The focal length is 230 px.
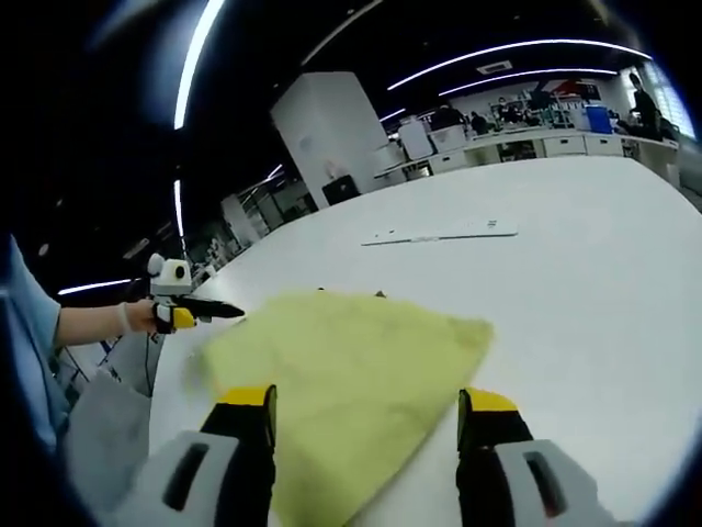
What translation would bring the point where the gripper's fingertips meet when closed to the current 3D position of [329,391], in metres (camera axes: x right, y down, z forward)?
(-0.038, 0.033, 0.039)

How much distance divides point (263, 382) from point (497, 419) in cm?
22.0

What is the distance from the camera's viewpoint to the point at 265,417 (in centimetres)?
7.8

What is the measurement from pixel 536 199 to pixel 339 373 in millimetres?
403

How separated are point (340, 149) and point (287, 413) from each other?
9.442 feet

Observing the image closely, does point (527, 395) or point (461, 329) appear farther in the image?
point (461, 329)

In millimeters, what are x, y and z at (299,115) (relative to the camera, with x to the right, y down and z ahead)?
(-854, -2212, 2479)

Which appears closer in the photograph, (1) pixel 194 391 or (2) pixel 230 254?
(1) pixel 194 391

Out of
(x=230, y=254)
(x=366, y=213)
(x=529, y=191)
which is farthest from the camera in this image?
(x=230, y=254)

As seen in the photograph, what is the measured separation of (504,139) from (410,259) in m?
2.263

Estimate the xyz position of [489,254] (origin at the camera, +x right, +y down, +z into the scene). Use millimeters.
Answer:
(149, -30, 244)

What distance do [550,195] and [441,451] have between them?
1.369 feet

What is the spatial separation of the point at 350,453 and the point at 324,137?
10.049ft

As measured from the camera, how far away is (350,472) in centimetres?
10.1

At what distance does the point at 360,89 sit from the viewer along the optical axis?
2.624 meters

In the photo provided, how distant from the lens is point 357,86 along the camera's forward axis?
2578mm

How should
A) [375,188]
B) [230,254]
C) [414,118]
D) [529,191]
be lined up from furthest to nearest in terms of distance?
1. [230,254]
2. [375,188]
3. [414,118]
4. [529,191]

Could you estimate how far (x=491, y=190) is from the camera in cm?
41.8

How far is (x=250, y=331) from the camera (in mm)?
334

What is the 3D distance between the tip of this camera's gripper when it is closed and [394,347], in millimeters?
57

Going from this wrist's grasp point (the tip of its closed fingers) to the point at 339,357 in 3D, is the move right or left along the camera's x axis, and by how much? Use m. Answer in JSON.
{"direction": "left", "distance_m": 0.032}

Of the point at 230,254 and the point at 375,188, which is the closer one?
the point at 375,188

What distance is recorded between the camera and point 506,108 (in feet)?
10.740

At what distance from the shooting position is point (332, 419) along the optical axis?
0.463 ft

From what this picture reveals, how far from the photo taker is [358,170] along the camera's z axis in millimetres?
2634

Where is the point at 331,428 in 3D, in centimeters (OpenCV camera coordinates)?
(-2.2, 10.3, 13.5)

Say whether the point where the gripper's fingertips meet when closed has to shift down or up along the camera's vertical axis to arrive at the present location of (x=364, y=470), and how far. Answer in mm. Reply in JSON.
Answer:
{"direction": "down", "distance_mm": 55}
